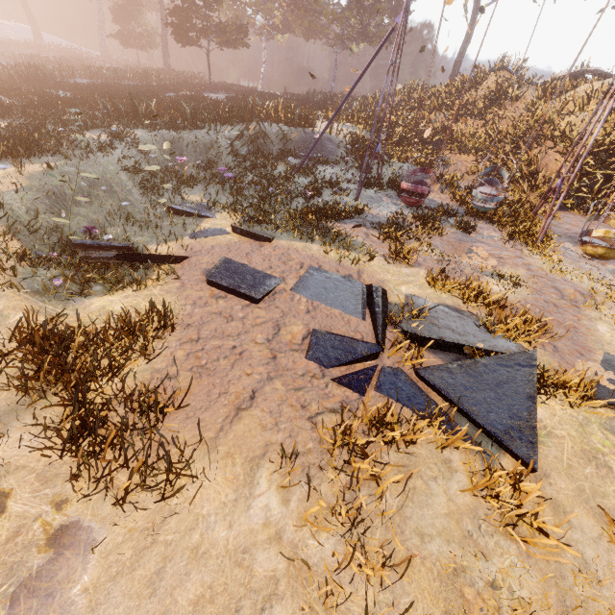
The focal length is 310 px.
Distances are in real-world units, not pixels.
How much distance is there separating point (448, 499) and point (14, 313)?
21.7ft

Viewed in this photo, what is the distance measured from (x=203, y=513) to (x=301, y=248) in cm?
630

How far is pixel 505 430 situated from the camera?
4.02m

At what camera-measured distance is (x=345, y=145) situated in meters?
17.1

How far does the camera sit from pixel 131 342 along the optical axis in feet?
15.3

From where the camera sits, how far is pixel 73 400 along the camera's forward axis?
3586 millimetres

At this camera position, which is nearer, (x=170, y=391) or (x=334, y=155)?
(x=170, y=391)

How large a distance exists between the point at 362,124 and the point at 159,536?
955 inches

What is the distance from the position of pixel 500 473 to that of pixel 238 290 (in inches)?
196

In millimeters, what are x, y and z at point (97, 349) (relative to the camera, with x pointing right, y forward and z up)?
(-3086, 4520, -614)

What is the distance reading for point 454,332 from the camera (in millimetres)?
5582

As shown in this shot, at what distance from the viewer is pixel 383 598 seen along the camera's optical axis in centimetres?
258

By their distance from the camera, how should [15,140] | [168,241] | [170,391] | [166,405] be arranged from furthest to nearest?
[15,140]
[168,241]
[170,391]
[166,405]

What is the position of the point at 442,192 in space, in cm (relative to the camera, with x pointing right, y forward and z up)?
(595, 1355, 506)

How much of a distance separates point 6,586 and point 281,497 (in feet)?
7.31

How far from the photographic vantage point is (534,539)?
9.78ft

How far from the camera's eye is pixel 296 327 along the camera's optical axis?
563cm

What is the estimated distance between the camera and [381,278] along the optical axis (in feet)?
23.9

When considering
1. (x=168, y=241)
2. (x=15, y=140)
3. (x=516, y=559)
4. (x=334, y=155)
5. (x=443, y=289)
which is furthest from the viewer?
(x=334, y=155)

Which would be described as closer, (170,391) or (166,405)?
(166,405)

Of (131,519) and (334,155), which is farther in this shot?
(334,155)

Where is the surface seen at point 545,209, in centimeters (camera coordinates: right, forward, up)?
(964, 1247, 395)

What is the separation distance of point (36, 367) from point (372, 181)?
13426mm
